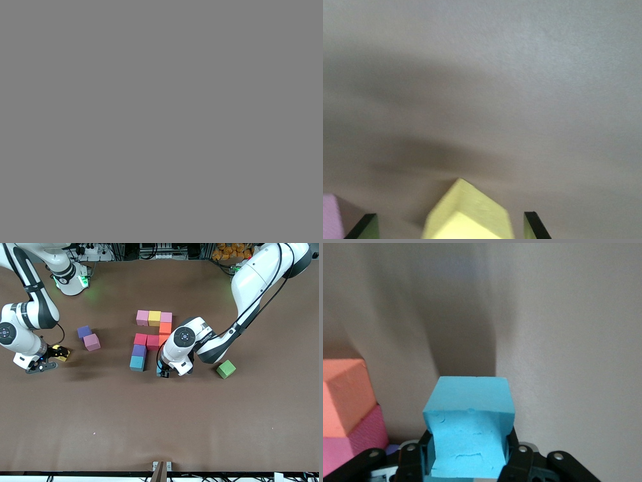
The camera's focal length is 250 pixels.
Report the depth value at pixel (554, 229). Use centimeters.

27.3

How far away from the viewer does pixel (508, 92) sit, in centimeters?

23.4

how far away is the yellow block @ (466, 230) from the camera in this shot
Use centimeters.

20.2

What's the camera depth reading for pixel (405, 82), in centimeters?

22.7

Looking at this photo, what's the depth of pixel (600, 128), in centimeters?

24.7

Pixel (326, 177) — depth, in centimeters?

24.6

